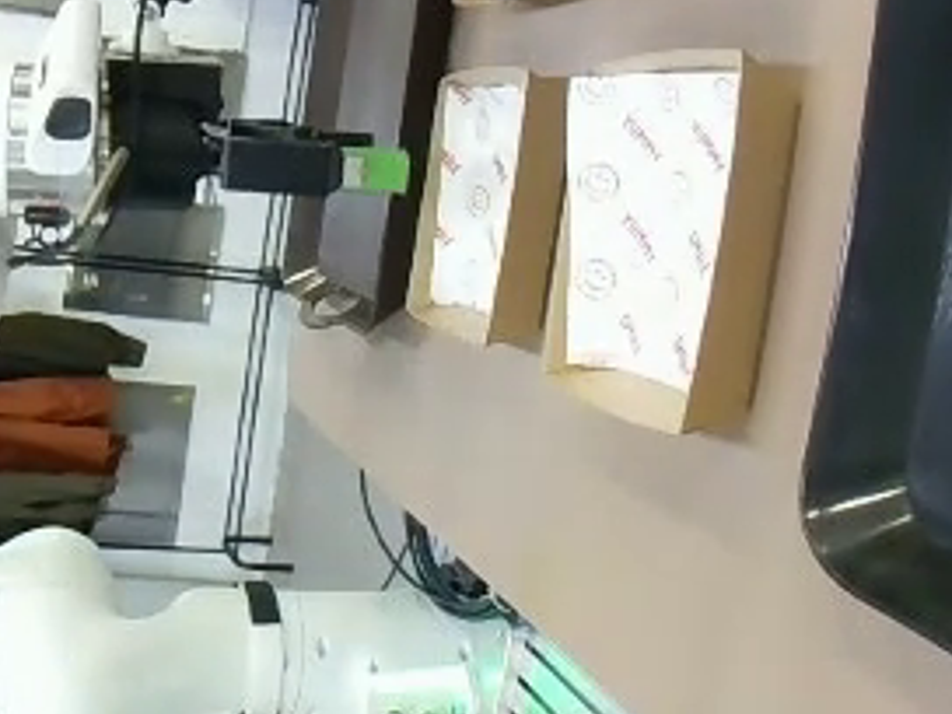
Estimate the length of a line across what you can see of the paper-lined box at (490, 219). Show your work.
Real size ≈ 15.0 cm
Edge pixels: (472, 340), (513, 67)
Size in pixels = sqrt((513 - 472)^2 + (340 - 67)^2) = 276 px
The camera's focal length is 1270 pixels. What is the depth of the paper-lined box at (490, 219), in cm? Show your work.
Depth = focal length * real size / size in pixels = 1270 * 15.0 / 276 = 69.0 cm
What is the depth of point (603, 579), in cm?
56.4
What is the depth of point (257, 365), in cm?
457.3
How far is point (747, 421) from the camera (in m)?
0.463
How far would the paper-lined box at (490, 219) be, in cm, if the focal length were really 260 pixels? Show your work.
Depth = focal length * real size / size in pixels = 260 * 15.0 / 276 = 14.1 cm
